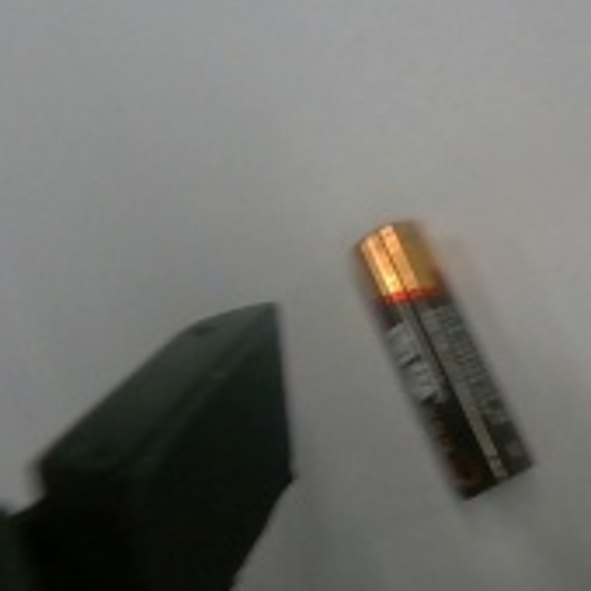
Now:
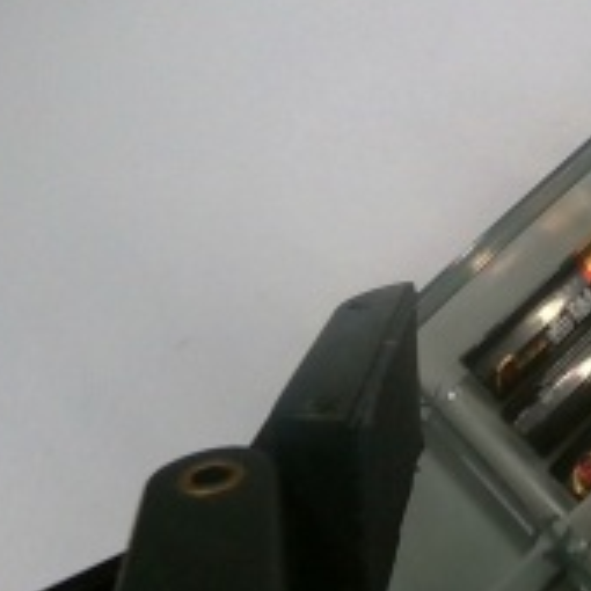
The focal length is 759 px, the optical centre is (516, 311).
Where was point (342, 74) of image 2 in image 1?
out of view
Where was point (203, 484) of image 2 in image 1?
on the gripper
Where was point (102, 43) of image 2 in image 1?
out of view
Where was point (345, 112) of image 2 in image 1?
out of view
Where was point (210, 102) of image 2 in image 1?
out of view
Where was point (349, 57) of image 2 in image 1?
out of view
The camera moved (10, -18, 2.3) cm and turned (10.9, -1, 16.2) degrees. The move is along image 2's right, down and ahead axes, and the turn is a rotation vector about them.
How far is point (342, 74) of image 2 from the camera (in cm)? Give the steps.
In image 1: out of view, so can't triangulate
Estimated depth ≈ 22.0 cm
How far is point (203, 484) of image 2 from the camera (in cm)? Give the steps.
In image 1: it moves with the camera, so can't triangulate
Estimated depth ≈ 6.9 cm
